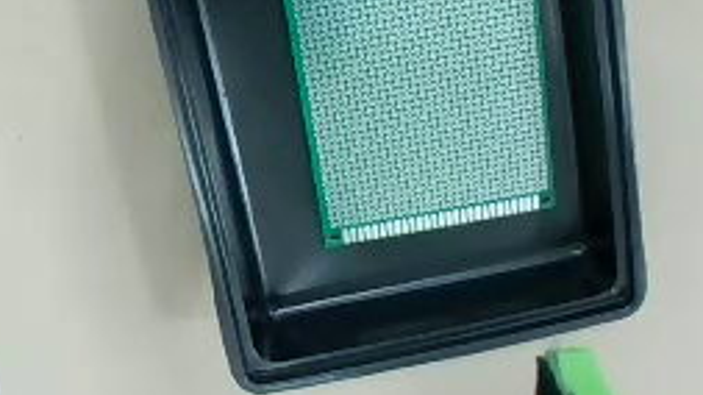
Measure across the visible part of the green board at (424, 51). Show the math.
Real size ≈ 7.8 cm
Opposite edges: (298, 72), (539, 32)
Size in pixels = √((539 - 298)² + (72 - 32)²) = 244 px
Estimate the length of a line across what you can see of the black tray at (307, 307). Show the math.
Real size ≈ 13.3 cm
Opposite edges: (175, 102), (619, 13)
Size in pixels = √((619 - 175)² + (102 - 13)²) = 453 px
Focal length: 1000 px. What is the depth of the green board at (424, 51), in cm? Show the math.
Depth = focal length × real size / size in pixels = 1000 × 7.8 / 244 = 32.0 cm
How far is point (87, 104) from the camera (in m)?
0.32
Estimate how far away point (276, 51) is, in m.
0.31
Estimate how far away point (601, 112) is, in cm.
29.4
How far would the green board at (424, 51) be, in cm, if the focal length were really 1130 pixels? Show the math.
Depth = focal length × real size / size in pixels = 1130 × 7.8 / 244 = 36.1 cm
